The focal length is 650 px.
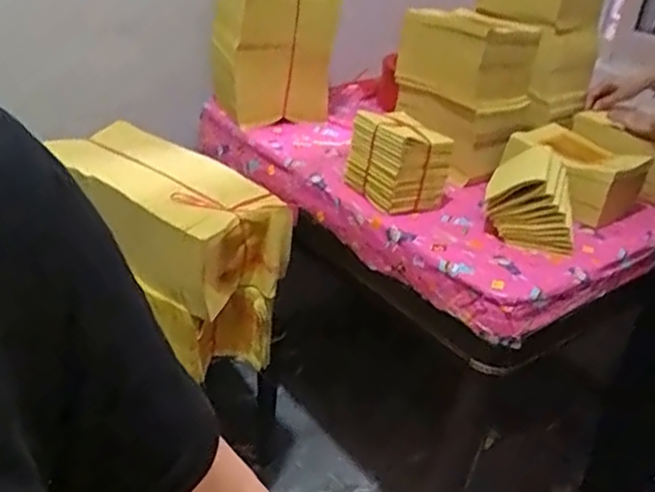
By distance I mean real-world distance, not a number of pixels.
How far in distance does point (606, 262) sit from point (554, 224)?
6.80 inches

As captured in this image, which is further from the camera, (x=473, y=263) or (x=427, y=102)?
(x=427, y=102)

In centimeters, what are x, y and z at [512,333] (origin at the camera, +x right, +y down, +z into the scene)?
(28.6, 13.6, 99.7)

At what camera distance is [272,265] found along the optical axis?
1224 millimetres

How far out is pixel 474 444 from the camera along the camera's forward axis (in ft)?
5.644

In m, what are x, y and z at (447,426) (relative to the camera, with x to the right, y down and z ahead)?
(0.332, 0.496, 1.784)

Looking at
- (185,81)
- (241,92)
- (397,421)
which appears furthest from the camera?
(397,421)

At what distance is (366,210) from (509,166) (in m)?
0.354

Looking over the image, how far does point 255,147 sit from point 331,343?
792 millimetres

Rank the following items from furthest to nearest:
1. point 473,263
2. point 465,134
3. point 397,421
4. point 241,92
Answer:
point 397,421
point 241,92
point 465,134
point 473,263

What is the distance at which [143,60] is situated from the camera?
5.671 feet

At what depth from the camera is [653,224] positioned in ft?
4.308

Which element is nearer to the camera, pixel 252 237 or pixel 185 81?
pixel 252 237

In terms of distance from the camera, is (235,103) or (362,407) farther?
(362,407)

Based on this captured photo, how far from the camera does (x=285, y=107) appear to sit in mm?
1525

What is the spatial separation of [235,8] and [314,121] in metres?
0.318

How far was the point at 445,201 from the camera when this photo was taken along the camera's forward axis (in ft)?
4.291

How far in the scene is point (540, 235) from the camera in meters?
1.121

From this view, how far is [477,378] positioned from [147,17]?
4.264 ft

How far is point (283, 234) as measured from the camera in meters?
1.209

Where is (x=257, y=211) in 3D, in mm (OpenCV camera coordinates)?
(-126, -61, 1175)

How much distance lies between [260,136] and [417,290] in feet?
1.868

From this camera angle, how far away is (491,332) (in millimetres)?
1005
